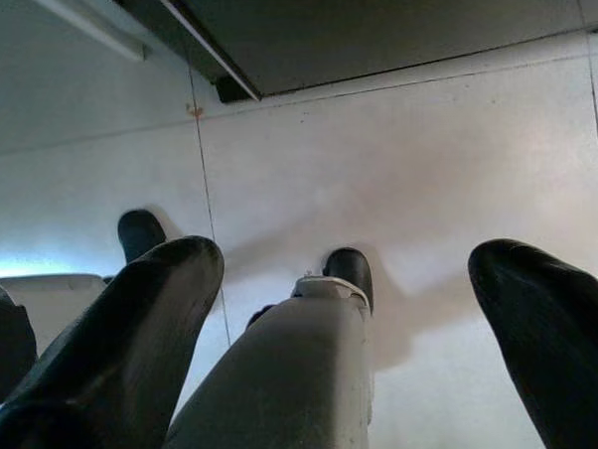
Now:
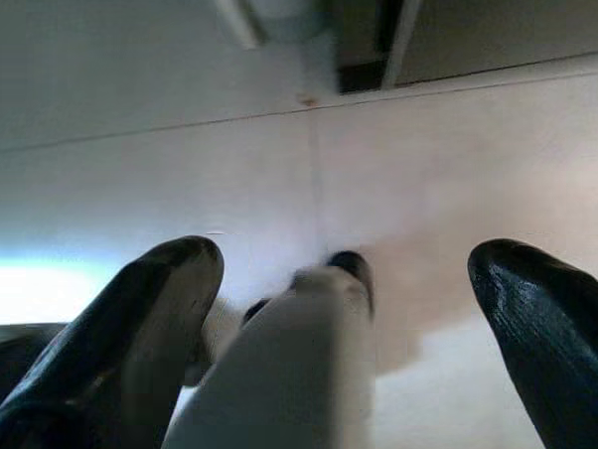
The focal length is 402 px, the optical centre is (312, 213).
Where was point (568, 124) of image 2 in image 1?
[453, 125]
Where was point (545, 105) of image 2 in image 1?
[430, 106]
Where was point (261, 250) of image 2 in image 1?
hidden
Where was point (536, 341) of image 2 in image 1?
on the gripper
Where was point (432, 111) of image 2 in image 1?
[316, 117]
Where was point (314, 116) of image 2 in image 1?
[202, 127]
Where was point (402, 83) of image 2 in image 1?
[285, 90]
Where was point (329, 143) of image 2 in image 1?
[218, 153]
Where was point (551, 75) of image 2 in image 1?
[434, 76]
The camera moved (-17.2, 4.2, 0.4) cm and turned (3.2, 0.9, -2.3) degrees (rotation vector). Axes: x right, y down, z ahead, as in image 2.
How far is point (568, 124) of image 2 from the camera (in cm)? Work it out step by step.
Same point in image 1: (453, 125)
Lens distortion: small
With the camera's turn undone = (453, 125) rotated by (-3.2, -0.9, 2.3) degrees = (447, 154)
Shift in x = 447 − 568 = -121 px
Pixels from centre = 447 − 312 = 135 px
Depth = (focal length × move right − pixels from centre × move ahead) ÷ shift = (402 × (-17.2) − 135 × 0.4) ÷ (-121) = (-6914.4 − 54) ÷ (-121) = -6968.4 ÷ (-121) = 57.6 cm
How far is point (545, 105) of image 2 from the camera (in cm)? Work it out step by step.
Same point in image 1: (430, 106)
Lens distortion: small
With the camera's turn undone = (430, 106) rotated by (-3.2, -0.9, 2.3) degrees = (425, 135)
Shift in x = 425 − 545 = -120 px
Pixels from centre = 425 − 312 = 113 px
Depth = (focal length × move right − pixels from centre × move ahead) ÷ shift = (402 × (-17.2) − 113 × 0.4) ÷ (-120) = (-6914.4 − 45.2) ÷ (-120) = -6959.6 ÷ (-120) = 58.0 cm
